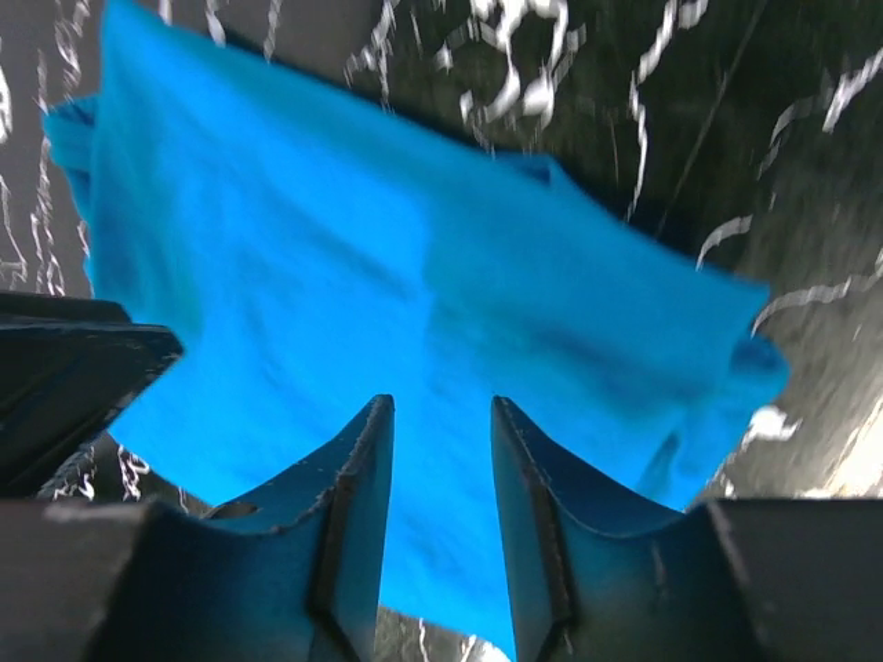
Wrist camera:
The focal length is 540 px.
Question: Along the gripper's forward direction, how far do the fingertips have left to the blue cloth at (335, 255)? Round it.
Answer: 0.06 metres

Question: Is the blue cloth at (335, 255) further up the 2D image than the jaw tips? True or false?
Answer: true

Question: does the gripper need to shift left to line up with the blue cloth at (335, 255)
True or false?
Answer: true

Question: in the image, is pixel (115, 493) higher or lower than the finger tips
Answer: lower

